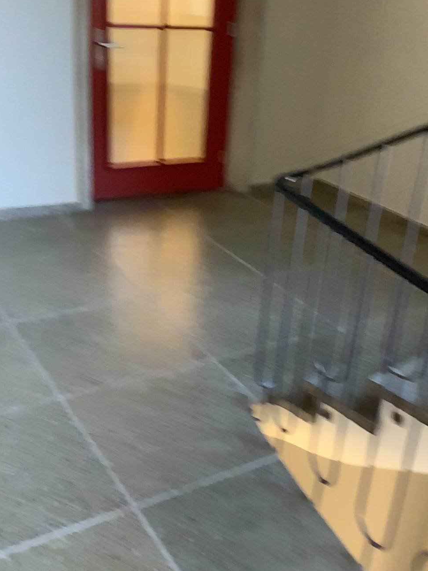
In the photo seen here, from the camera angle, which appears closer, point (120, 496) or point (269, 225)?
point (120, 496)

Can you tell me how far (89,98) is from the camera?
4447 millimetres

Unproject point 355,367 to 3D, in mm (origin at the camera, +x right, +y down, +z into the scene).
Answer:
(613, 356, 3022)

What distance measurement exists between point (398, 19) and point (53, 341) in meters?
3.16

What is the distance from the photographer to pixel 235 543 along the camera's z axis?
2.09 meters

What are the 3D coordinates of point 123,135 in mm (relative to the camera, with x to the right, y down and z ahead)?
(-598, -989, 4739)

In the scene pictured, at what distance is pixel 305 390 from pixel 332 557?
731 millimetres

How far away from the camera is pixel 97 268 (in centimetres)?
389

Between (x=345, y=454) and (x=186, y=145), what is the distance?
11.0 feet

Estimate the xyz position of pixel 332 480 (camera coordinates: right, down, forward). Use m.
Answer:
(0.38, 0.63, 2.22)

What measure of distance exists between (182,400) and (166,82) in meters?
2.67

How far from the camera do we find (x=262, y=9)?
15.5 feet

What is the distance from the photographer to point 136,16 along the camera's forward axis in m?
4.45

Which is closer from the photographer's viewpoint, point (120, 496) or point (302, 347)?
point (120, 496)

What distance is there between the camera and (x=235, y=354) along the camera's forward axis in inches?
123

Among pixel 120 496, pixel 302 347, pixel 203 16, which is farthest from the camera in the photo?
pixel 203 16

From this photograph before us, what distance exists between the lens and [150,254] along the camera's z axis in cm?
411

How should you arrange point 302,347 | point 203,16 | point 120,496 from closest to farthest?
point 120,496
point 302,347
point 203,16

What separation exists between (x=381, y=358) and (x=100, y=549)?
5.10ft

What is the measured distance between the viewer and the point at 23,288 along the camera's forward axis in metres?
3.60

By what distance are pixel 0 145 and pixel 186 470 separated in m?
2.60

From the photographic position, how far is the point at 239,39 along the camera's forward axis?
4843mm
